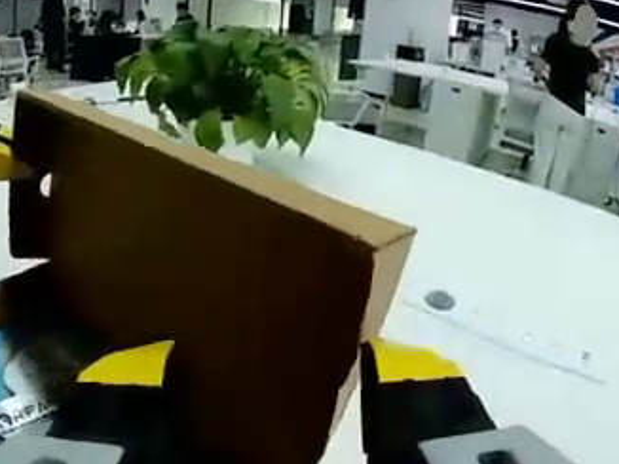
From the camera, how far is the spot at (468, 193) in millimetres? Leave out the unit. 806
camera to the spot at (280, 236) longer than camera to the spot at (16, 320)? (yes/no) No.
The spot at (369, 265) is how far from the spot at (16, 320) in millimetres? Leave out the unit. 347
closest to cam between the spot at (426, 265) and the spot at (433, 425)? spot at (433, 425)
